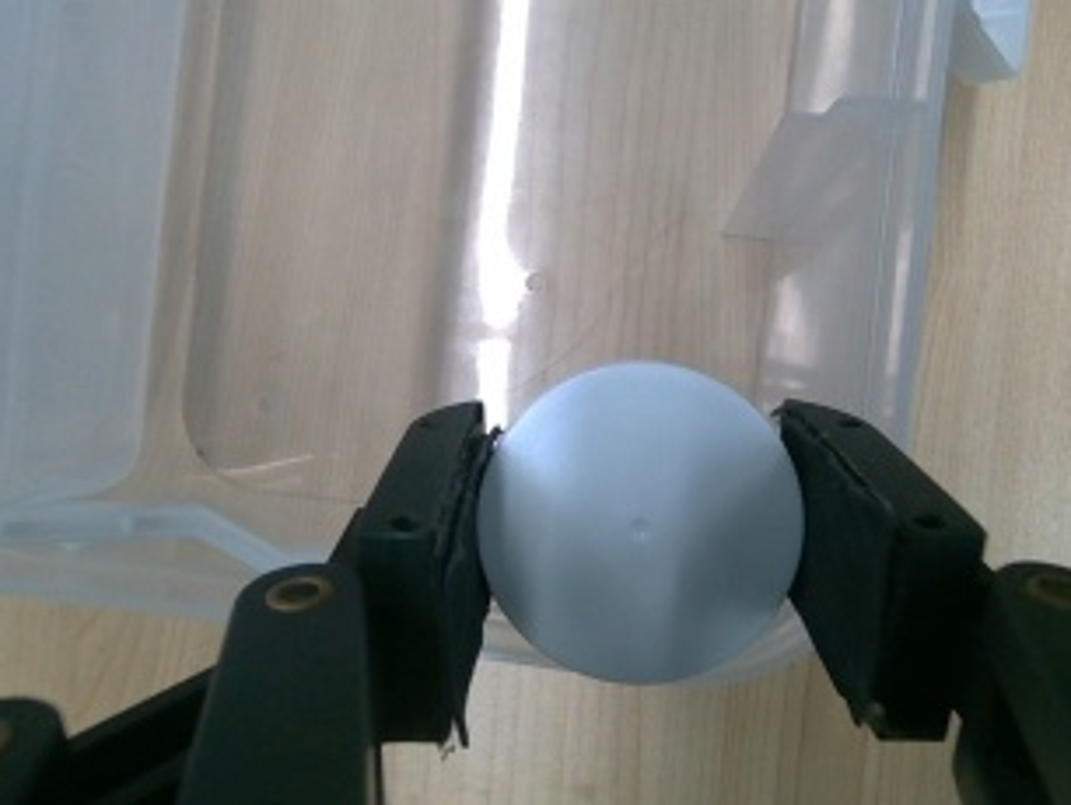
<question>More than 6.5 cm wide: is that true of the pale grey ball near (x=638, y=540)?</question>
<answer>No.</answer>
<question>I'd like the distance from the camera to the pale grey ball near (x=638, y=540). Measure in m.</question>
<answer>It's about 0.085 m away.</answer>
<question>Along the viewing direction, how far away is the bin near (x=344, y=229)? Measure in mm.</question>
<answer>Roughly 234 mm.</answer>
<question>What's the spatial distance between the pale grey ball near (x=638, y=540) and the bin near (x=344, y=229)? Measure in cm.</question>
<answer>approx 18.1 cm</answer>
